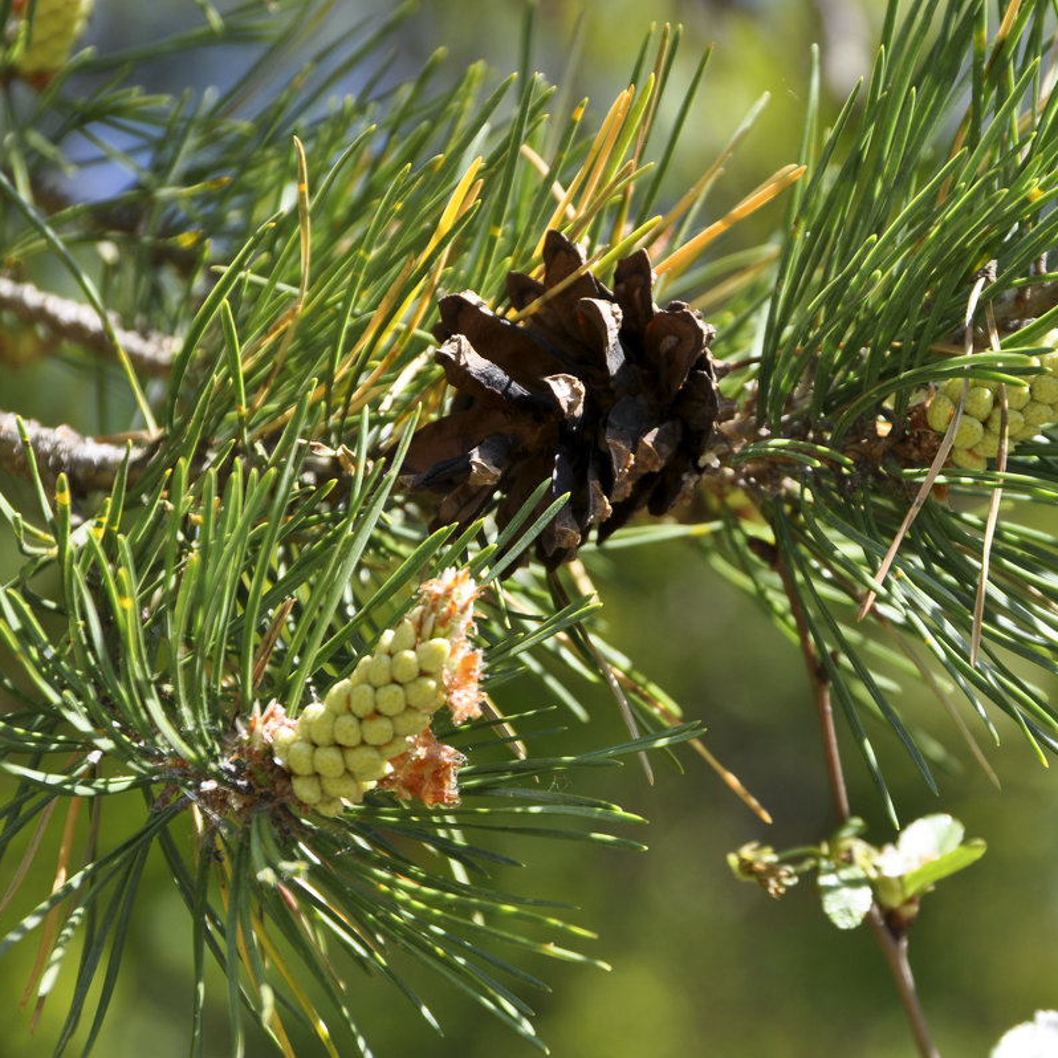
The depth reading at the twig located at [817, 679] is 0.244 meters.
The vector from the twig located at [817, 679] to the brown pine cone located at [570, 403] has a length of 0.063 meters.
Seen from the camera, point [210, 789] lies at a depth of 0.194 meters.
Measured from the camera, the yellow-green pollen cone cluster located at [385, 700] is 0.184 meters away.
